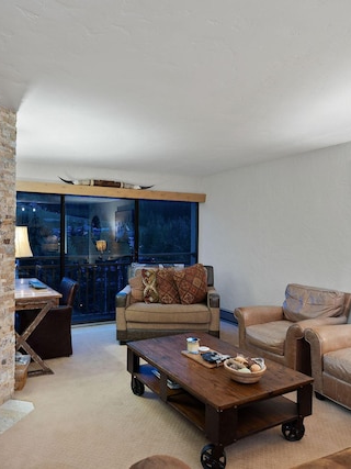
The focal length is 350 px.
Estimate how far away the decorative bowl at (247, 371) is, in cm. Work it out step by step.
Edges: (223, 368), (266, 368)
True span: about 28.1 cm
Apparent span = 266 - 223 = 43 px
Distance = focal length * true span / apparent span = 350 * 28.1 / 43 = 228.7 cm
